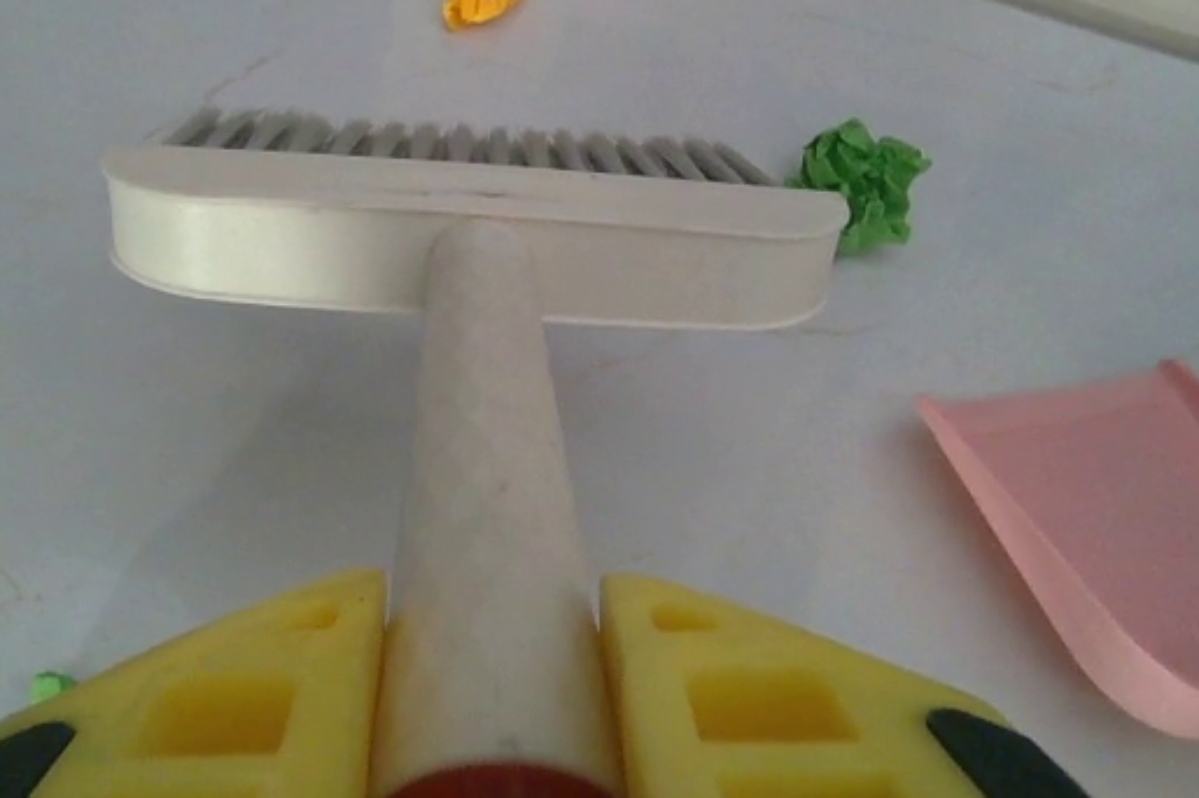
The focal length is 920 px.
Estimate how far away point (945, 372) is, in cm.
36.7
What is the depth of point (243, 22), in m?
0.401
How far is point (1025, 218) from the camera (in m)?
0.433
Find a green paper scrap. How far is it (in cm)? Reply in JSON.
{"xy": [854, 164], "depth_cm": 38.6}
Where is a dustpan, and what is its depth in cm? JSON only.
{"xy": [1099, 479], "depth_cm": 34.9}
